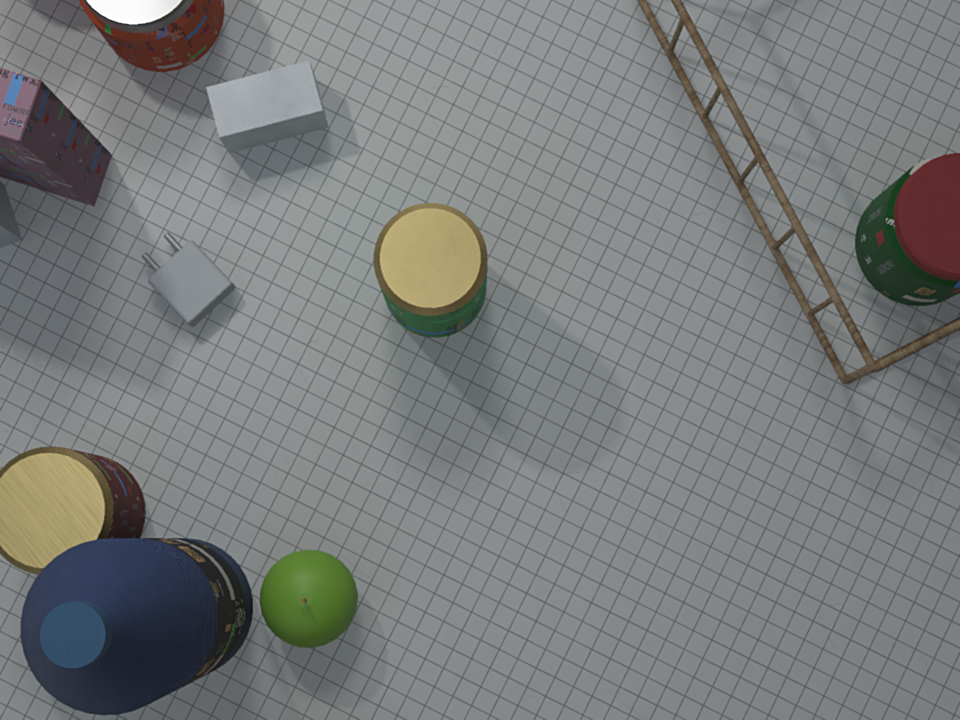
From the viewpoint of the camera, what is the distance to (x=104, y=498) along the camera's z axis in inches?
40.14

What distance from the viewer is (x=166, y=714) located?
3.660 ft

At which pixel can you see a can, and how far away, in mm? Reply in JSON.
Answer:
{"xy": [432, 269], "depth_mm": 1021}

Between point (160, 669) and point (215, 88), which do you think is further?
point (215, 88)

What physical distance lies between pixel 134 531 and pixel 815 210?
1.570 ft

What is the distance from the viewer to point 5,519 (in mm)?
1018

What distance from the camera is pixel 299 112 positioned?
3.632ft

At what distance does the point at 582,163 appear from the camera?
1151mm

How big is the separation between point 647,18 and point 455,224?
0.759 feet

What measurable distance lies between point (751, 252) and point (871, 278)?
0.078 m

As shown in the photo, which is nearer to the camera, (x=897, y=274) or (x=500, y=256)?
(x=897, y=274)

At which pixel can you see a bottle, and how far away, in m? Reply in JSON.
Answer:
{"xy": [133, 620], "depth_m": 0.849}

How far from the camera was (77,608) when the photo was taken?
814 mm

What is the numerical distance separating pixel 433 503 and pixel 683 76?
320 mm

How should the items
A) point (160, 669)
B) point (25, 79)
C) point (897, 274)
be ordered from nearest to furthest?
1. point (160, 669)
2. point (25, 79)
3. point (897, 274)

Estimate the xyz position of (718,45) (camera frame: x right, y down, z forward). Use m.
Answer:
(0.156, -0.205, 1.159)

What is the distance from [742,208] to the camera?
1149 millimetres

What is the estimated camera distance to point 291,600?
1068 millimetres

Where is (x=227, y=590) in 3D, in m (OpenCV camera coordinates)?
(-0.145, 0.133, 1.021)
